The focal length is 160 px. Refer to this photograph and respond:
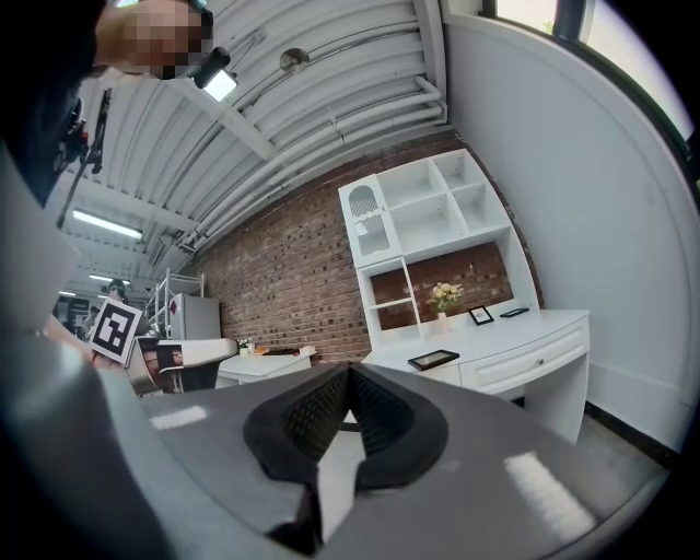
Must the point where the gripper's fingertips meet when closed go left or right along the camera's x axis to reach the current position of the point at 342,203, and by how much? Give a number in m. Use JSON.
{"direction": "left", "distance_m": 0.053}

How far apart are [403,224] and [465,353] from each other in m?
0.95

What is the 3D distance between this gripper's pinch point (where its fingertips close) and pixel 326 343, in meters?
1.32

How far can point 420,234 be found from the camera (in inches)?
43.44

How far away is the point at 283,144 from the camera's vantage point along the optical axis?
4.809ft

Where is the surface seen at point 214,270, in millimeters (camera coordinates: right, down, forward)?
(-2120, -174, 2144)

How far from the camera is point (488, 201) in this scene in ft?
2.68

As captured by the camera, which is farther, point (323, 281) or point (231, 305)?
point (231, 305)

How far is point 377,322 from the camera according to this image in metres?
1.08

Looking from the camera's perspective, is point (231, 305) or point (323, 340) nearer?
point (323, 340)

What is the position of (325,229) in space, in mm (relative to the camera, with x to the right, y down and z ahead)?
(-243, -491, 1490)

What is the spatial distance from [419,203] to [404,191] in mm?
298

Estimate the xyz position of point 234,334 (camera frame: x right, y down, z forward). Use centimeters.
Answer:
(-145.9, 65.3, 176.8)

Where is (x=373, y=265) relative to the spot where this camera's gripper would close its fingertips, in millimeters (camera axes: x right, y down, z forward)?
(136, -151, 854)

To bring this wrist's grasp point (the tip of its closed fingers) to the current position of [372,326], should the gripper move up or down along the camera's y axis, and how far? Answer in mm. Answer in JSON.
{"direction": "down", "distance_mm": 204}

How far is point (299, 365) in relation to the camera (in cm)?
108.1

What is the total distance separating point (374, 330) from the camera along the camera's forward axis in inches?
37.10

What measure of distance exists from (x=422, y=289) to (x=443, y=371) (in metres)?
0.73

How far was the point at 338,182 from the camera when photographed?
1530 mm

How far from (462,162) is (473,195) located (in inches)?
11.26

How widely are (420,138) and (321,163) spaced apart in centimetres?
104.9

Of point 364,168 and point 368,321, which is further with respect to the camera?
point 364,168

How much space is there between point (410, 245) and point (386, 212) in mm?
305

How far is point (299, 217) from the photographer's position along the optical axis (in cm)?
163.5

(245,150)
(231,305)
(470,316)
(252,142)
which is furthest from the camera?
(231,305)

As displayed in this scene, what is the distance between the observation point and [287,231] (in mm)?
1664

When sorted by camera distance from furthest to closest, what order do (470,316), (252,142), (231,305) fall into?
(231,305) > (252,142) > (470,316)
